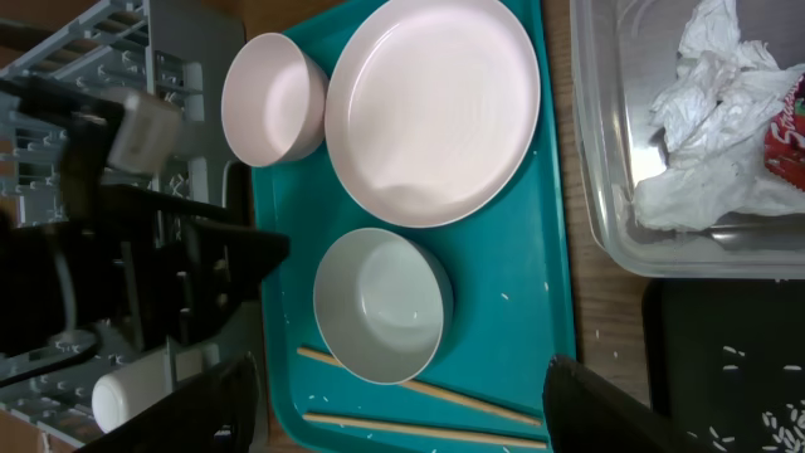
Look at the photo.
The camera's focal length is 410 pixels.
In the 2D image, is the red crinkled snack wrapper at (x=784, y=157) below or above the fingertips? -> Above.
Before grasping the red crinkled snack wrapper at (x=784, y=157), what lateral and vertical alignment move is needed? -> Right: 176 mm, then up: 22 mm.
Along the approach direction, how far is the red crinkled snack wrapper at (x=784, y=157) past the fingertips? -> ~112 mm.
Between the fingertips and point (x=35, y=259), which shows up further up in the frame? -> Point (x=35, y=259).
